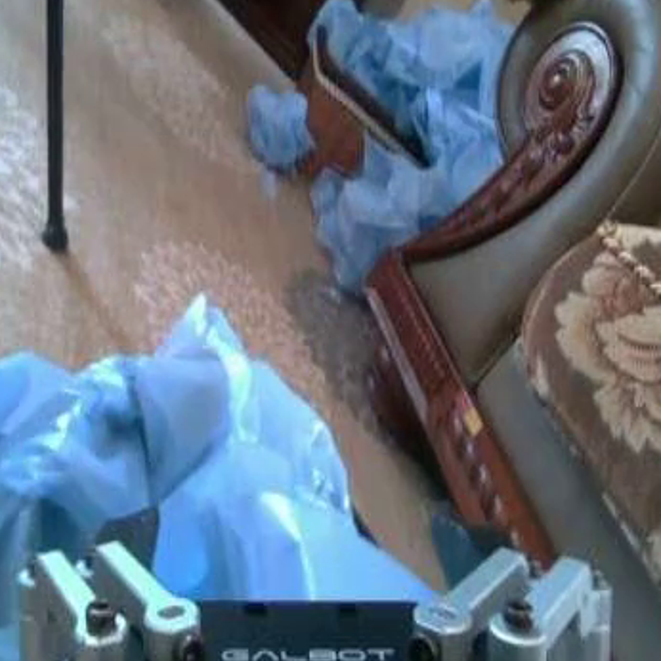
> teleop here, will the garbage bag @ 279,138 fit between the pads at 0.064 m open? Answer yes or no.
no
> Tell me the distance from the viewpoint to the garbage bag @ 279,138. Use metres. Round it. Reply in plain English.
About 1.4 m.
